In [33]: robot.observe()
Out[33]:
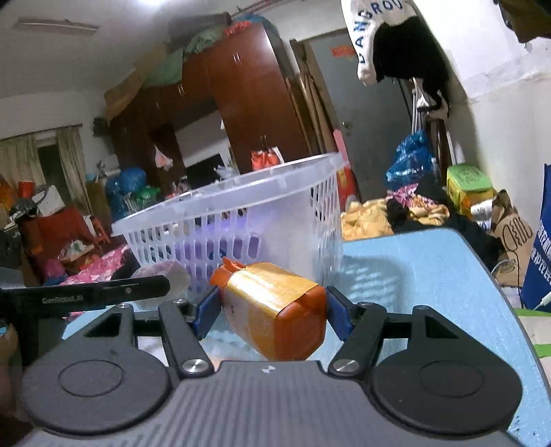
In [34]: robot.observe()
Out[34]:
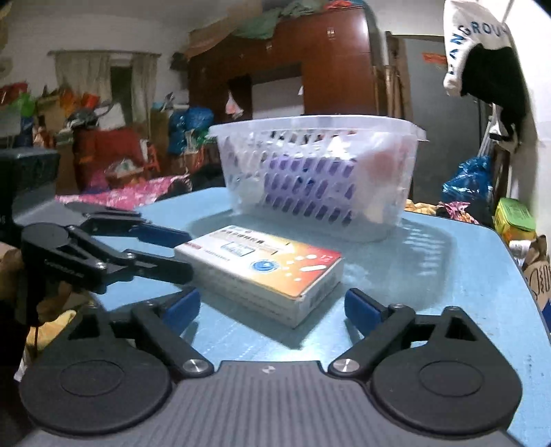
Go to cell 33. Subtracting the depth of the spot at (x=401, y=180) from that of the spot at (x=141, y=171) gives 1.66 m.
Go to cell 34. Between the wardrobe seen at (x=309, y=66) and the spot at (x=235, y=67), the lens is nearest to the wardrobe seen at (x=309, y=66).
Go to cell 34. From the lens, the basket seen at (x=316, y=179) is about 0.27 m away.
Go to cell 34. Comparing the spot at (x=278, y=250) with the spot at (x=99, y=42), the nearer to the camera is the spot at (x=278, y=250).
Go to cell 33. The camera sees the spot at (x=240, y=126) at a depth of 2.49 m.
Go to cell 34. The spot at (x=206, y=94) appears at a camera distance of 3.21 m.
